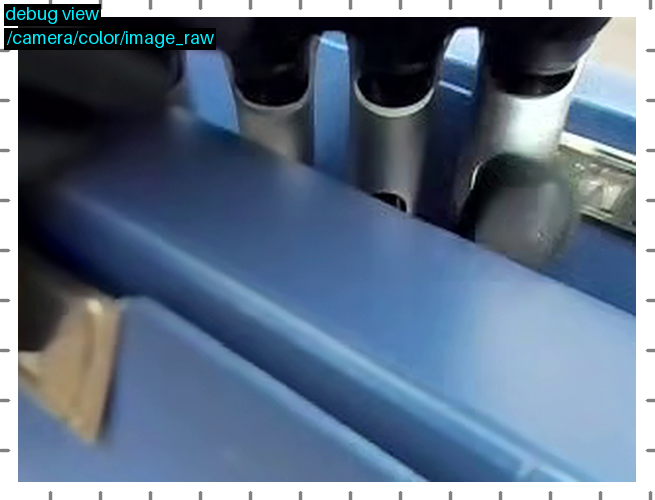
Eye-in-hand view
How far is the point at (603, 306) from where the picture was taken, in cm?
7 centimetres

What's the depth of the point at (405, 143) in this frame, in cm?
11 centimetres

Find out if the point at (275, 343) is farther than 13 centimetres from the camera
no

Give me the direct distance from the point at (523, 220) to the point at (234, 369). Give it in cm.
6 centimetres

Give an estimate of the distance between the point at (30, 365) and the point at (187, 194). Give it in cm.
3 centimetres

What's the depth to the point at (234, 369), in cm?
6 centimetres

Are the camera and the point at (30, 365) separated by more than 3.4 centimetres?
yes

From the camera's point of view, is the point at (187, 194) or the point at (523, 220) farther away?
the point at (523, 220)

